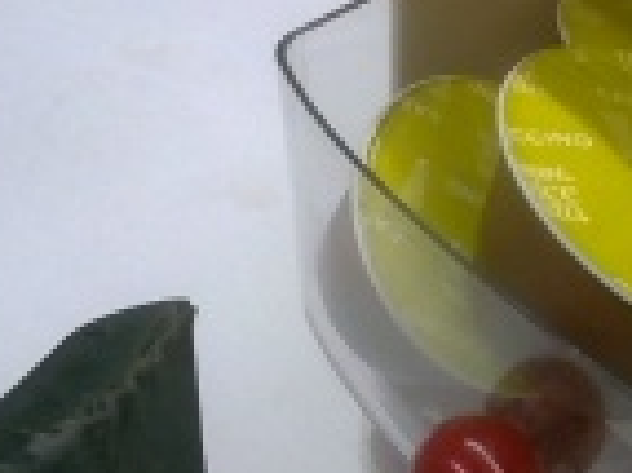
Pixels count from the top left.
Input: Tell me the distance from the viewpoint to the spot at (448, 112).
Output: The spot at (448, 112) has a depth from the camera of 0.167 m.
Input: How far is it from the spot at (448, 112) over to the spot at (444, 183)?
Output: The Euclidean distance from the spot at (448, 112) to the spot at (444, 183) measures 0.014 m.
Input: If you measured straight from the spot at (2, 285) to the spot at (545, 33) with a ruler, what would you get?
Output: The real-world distance between the spot at (2, 285) and the spot at (545, 33) is approximately 0.212 m.
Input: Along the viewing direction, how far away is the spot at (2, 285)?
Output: The distance between the camera and the spot at (2, 285) comes out to 0.326 m.
